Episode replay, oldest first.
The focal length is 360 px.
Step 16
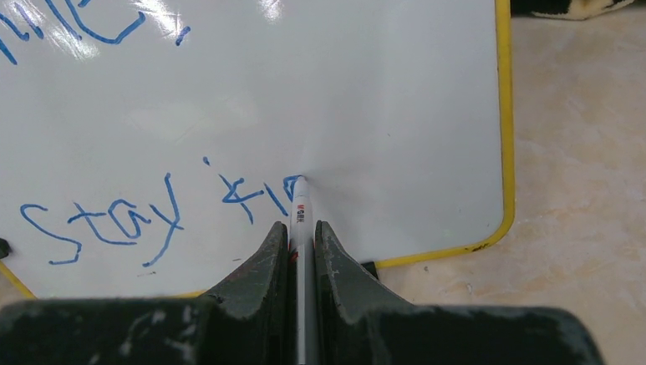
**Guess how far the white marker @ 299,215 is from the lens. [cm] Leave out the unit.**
15.5

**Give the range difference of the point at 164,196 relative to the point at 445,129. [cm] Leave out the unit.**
3.3

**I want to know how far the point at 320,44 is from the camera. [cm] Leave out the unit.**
16.7

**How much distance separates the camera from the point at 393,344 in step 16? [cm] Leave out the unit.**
3.2

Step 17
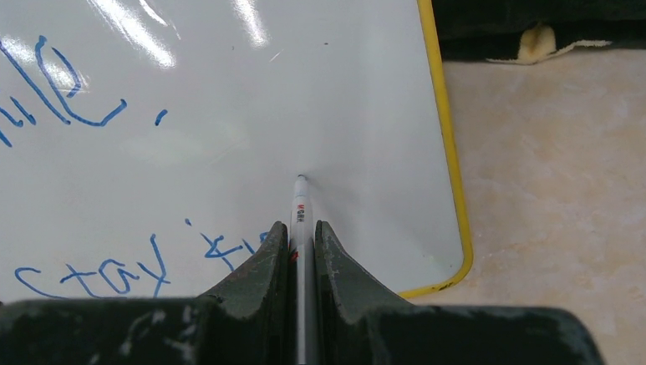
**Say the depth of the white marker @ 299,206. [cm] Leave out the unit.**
16.1

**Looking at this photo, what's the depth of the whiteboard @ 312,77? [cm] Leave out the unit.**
18.1

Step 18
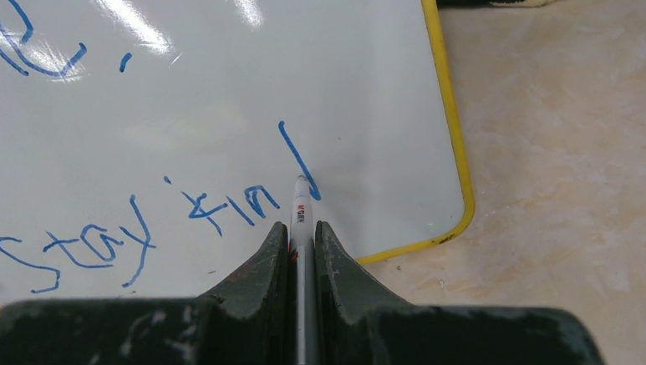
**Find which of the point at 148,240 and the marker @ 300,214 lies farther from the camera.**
point at 148,240

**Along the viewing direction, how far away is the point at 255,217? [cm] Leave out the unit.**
22.1

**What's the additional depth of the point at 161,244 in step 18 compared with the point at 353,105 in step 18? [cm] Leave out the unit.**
4.8

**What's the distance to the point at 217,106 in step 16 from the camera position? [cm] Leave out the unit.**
18.6

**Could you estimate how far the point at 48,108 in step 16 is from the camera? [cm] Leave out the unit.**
19.2

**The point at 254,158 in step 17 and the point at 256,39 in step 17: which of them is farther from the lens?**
point at 254,158 in step 17

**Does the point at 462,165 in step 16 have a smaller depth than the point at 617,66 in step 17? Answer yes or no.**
Yes

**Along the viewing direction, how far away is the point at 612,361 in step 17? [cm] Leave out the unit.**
23.6

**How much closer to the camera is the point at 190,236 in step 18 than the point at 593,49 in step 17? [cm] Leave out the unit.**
9.7

